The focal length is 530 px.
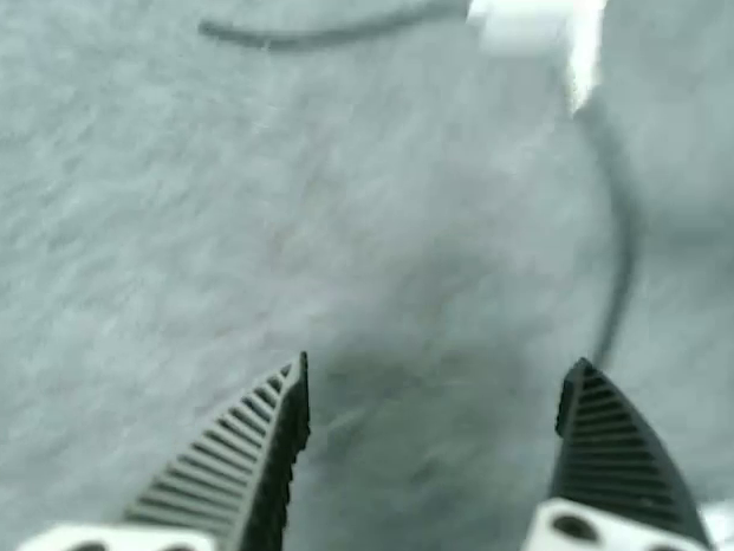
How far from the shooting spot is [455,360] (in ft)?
0.62

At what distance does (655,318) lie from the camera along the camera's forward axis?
19.7 centimetres

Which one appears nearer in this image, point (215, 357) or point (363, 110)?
point (215, 357)

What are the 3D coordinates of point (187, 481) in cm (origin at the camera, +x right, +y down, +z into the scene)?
(-2.9, 3.3, 8.6)

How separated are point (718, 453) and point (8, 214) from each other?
27.0 cm

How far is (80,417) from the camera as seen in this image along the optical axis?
17.4cm

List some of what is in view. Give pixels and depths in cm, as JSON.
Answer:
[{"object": "white plug block", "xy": [530, 14], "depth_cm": 23.8}]

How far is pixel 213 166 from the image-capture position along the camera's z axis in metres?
0.22

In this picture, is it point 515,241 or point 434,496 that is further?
point 515,241

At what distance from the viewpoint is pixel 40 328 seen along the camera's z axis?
0.19 metres

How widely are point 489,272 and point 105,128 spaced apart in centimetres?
17.1

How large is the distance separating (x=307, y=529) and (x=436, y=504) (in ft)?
0.13

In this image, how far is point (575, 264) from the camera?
20.5 cm

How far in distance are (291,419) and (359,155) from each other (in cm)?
14.2

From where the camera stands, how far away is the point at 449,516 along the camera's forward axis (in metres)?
0.17

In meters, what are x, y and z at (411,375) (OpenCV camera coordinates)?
(0.016, 0.035, 0.185)

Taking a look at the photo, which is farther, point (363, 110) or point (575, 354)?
point (363, 110)

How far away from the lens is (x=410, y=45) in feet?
0.83
